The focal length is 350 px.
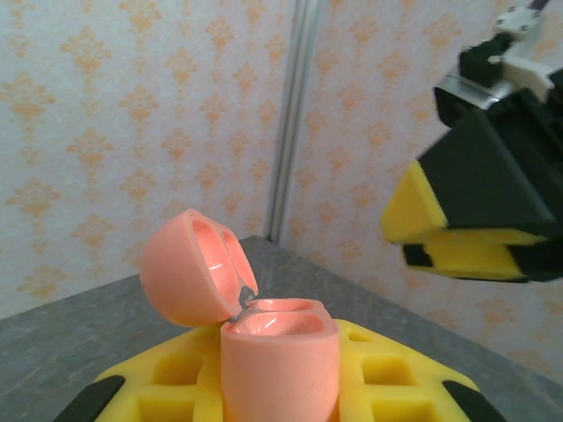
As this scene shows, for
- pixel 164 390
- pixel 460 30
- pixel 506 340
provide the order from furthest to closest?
pixel 506 340
pixel 460 30
pixel 164 390

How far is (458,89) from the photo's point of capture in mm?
203

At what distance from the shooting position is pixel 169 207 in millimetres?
611

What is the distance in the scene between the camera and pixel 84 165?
47.6cm

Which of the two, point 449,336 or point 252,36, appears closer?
point 449,336

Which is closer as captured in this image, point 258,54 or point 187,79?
point 187,79

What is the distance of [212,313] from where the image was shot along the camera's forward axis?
0.06 metres

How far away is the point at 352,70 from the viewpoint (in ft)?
2.19

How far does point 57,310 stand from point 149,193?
0.21 m

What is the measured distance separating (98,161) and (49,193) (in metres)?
0.08

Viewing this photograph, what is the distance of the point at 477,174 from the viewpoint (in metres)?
0.14

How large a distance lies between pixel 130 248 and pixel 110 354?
195 millimetres

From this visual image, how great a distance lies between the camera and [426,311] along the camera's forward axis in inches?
26.01

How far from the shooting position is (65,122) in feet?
1.45

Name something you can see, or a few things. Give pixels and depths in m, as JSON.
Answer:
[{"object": "salmon charging case", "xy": [280, 355], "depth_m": 0.051}]

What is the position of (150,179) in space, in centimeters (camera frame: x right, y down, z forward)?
(-20.6, -5.2, 56.3)

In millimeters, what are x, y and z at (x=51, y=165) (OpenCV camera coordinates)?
(-292, -60, 444)

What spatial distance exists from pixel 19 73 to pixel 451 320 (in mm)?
752
